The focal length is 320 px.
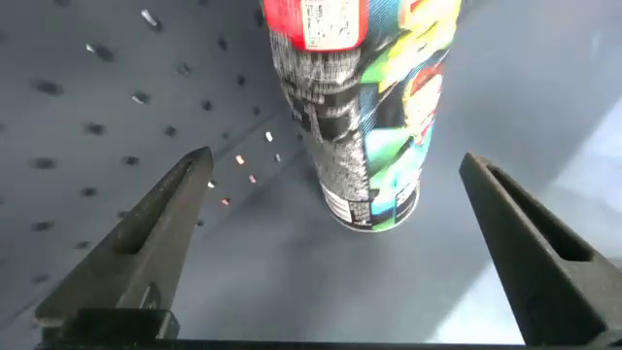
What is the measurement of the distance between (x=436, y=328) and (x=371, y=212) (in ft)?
0.242

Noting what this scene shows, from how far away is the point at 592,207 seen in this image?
20.4 cm

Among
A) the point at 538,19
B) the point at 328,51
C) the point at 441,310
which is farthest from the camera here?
the point at 538,19

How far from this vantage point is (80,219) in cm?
16.0

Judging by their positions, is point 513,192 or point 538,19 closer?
point 513,192

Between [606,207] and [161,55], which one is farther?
[606,207]

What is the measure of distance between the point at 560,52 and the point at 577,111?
0.255ft

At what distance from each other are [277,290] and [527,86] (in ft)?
0.868

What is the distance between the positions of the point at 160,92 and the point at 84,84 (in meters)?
0.031

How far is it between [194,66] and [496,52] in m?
0.283

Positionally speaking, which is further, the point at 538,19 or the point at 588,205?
the point at 538,19

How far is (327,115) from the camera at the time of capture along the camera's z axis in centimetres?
11.9

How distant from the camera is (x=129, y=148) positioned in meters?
0.157

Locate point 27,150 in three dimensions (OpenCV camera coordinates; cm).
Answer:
(-11.6, -1.2, 12.9)

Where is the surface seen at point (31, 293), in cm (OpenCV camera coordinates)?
(-14.6, 6.0, 16.4)

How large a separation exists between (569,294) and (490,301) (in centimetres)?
12.5

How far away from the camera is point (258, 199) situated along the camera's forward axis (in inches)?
9.26

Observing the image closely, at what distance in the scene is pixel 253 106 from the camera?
0.641ft

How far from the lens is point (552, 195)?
21.2cm

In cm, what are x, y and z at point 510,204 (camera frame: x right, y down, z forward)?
(6.0, 0.8, 9.6)

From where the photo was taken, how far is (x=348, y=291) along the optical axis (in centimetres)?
19.4

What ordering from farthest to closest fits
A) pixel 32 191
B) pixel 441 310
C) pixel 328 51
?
pixel 441 310 → pixel 32 191 → pixel 328 51

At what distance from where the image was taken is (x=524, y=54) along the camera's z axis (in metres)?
0.295
